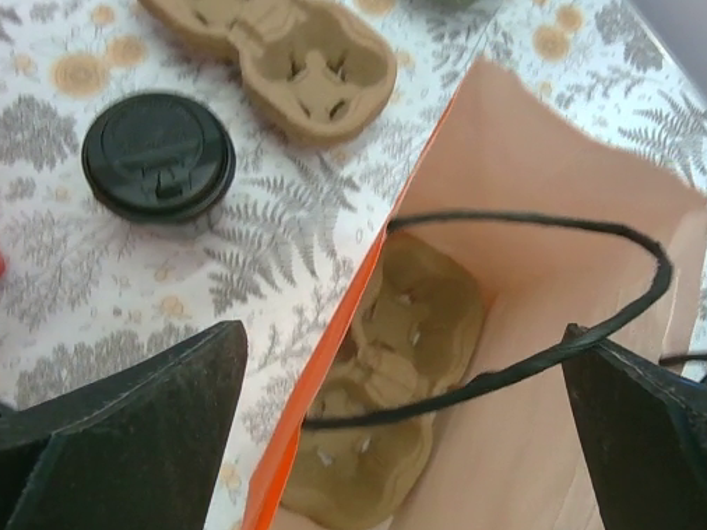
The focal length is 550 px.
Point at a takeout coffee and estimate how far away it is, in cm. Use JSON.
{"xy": [158, 155], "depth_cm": 33.5}
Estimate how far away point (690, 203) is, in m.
0.243
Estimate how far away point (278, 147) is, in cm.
45.9
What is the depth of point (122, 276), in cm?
41.0
